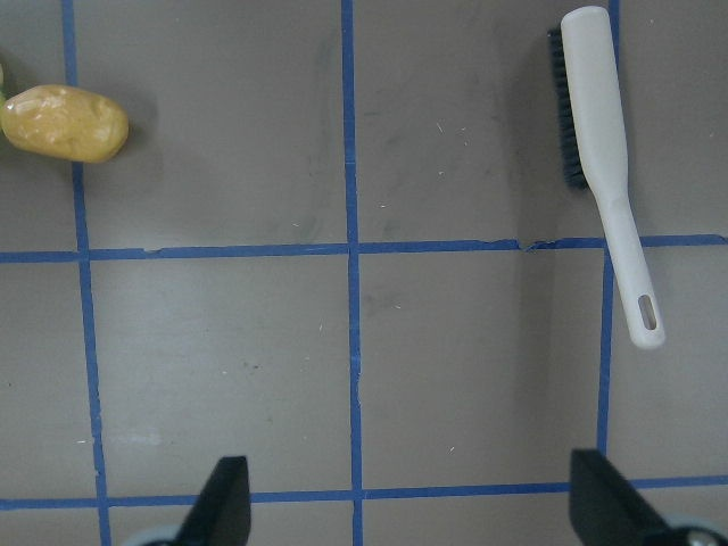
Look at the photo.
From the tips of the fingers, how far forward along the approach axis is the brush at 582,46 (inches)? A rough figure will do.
11
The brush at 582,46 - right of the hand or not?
yep
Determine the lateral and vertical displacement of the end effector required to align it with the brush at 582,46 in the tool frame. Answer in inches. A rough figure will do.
right by 6, then up by 8
